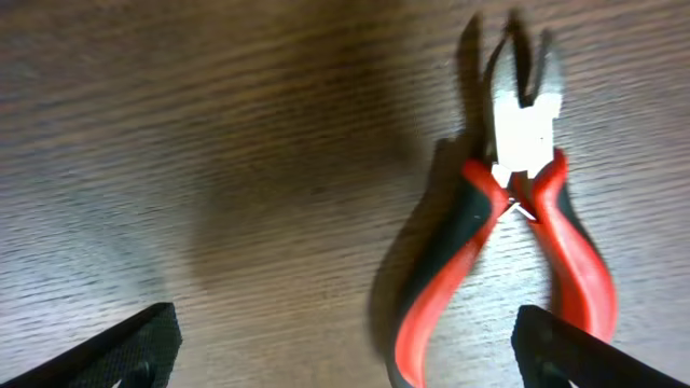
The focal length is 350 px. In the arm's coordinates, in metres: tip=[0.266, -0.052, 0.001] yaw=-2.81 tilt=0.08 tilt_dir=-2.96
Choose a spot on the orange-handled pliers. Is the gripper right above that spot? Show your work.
Orange-handled pliers: at (525, 154)
Going straight down, the gripper lands at: (338, 285)
Error right in the picture ≈ 0.043 m
Error up in the picture ≈ 0.045 m
Picture right, in the arm's axes = (cos(yaw), sin(yaw)) = (cos(-2.81), sin(-2.81)) = (-0.946, -0.326)
Picture up, in the arm's axes = (-sin(yaw), cos(yaw)) = (0.326, -0.946)
Move = error right × picture right + error up × picture up = 0.043 × (-0.946, -0.326) + 0.045 × (0.326, -0.946) = (-0.026, -0.057) m
New position = tip + move = (0.266, -0.052) + (-0.026, -0.057) = (0.240, -0.109) m
Length of the move = √((-0.026)² + (-0.057)²) = 0.063 m
Lined up (within 0.02 m)? 0.063 ≥ 0.02, so no
